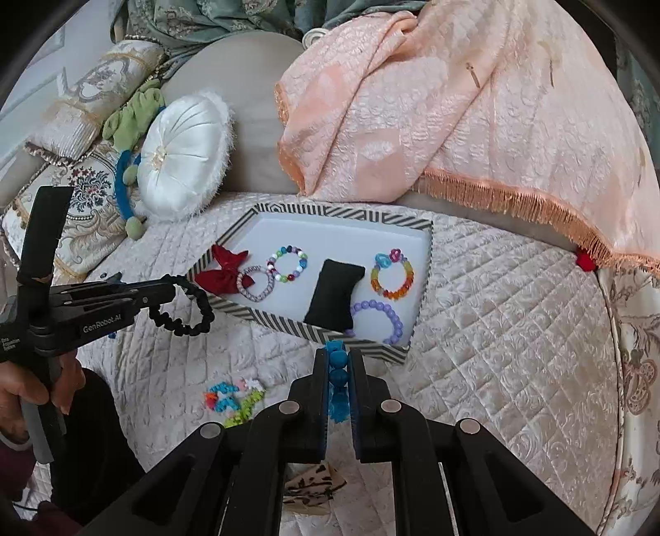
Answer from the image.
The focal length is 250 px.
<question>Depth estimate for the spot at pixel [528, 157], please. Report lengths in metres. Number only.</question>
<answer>0.277</answer>
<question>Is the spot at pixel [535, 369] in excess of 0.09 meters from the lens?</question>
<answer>yes</answer>
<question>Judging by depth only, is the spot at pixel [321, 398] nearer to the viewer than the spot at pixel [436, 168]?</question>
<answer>yes</answer>
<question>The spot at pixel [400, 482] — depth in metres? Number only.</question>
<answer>0.044</answer>
